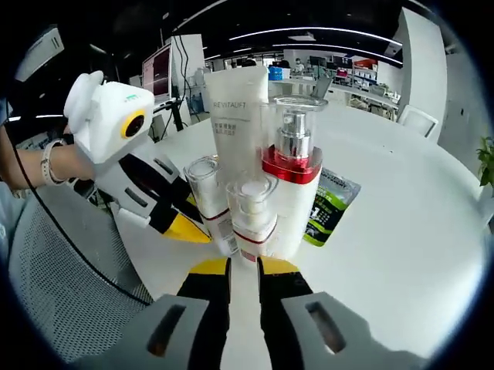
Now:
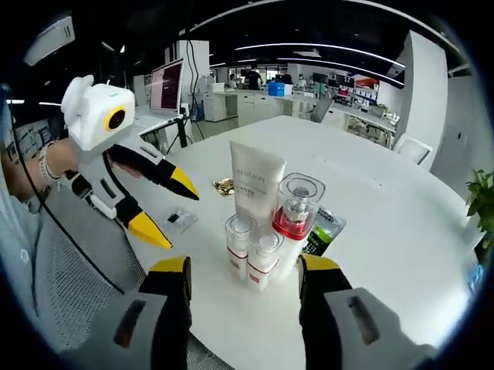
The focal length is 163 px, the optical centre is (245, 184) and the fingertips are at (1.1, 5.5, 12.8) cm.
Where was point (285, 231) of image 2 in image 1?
[281, 172]
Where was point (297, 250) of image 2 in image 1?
[304, 205]
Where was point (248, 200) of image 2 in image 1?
[230, 140]
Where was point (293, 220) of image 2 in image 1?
[291, 153]
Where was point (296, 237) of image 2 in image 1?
[299, 178]
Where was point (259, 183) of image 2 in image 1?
[240, 109]
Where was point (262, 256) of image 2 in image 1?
[251, 212]
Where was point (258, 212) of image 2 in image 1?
[243, 153]
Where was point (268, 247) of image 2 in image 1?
[256, 193]
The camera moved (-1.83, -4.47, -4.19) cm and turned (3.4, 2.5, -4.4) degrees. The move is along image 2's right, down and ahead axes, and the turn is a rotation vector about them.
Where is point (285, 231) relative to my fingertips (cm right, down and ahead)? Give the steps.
Match in image 1: (281, 172)
Lens distortion: small
Without the rotation = (281, 172) rotated by (-3.4, -2.5, 4.4) degrees = (274, 184)
Disparity in y = 184 - 231 = -47 px
Pixels from centre = 184 - 184 = 0 px
Depth = (focal length · move down - pixels from centre · move ahead) / disparity = (163 · (-4.47) - 0 · (-4.19)) / (-47) = (-728.61 - 0) / (-47) = -728.61 / (-47) = 15.5 cm
Right of the camera ≈ 4.0 cm
Down from the camera ≈ 4.7 cm
From the fingertips = (right, down, depth) - fingertips = (4.0, 4.7, 15.5) - (1.1, 5.5, 12.8) = (2.9, -0.8, 2.7) cm
Between the fingers? no
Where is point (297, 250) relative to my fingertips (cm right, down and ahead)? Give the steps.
Match in image 1: (304, 205)
Lens distortion: too large to triangulate
Estimated depth ≈ 15.7 cm
Right of the camera ≈ 5.6 cm
Down from the camera ≈ 7.0 cm
From the fingertips = (right, down, depth) - fingertips = (5.6, 7.0, 15.7) - (1.1, 5.5, 12.8) = (4.5, 1.5, 2.9) cm
Between the fingers? no
